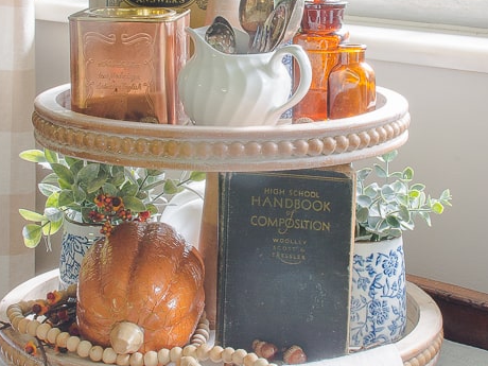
the vintage book @ (285, 260) camera distance (feet): 5
